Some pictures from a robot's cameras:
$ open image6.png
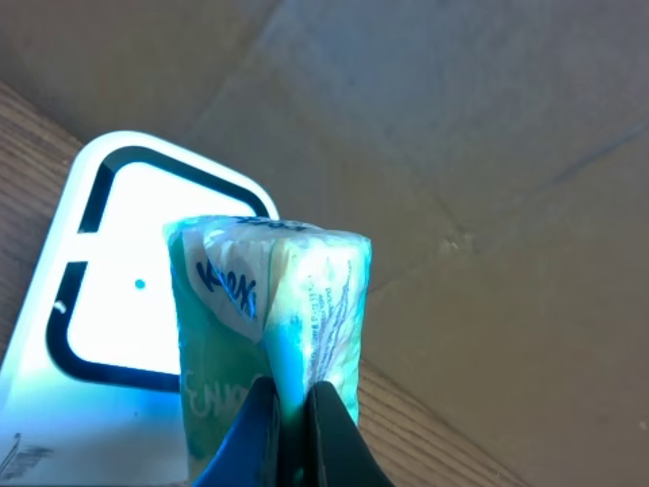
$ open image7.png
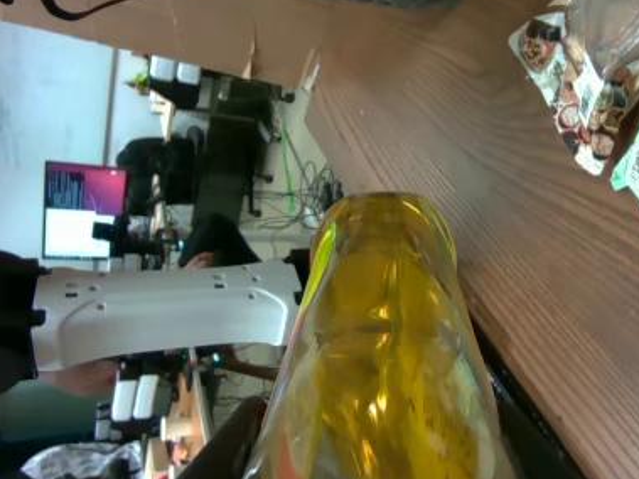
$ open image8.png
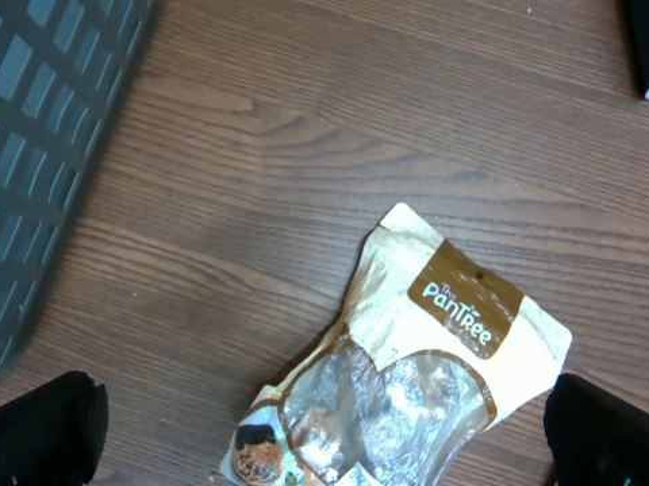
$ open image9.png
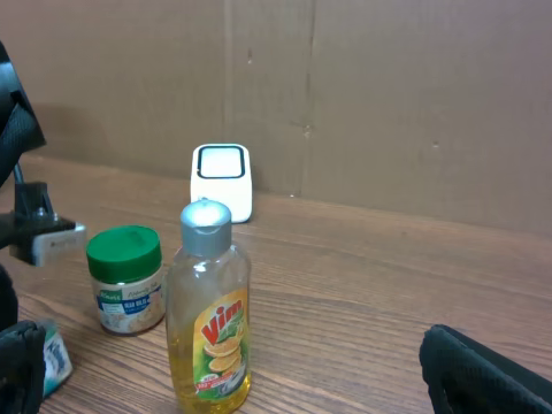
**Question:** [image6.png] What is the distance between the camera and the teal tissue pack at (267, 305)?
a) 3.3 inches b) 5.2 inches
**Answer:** a

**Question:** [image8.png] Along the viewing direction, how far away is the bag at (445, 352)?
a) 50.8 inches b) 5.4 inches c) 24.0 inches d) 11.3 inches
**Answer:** d

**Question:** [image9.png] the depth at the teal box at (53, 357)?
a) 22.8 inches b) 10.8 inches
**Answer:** b

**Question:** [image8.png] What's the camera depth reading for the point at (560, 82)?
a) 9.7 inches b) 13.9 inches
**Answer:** b

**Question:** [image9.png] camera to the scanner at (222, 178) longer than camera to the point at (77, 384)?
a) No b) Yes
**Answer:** b

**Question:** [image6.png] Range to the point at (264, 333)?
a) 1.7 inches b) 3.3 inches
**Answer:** b

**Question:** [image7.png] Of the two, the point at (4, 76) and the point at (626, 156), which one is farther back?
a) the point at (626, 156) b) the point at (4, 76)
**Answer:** b

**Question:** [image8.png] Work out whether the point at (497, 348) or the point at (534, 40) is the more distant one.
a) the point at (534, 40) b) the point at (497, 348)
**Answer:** a

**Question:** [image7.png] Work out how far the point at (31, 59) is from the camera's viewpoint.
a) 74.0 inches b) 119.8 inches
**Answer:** b

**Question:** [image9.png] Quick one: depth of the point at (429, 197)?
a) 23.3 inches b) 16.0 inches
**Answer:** a

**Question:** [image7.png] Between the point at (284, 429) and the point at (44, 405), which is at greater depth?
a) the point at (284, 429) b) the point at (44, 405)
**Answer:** b

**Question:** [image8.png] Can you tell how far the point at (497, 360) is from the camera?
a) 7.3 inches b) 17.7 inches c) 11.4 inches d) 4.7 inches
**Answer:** c

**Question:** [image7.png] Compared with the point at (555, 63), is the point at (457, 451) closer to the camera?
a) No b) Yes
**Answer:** b

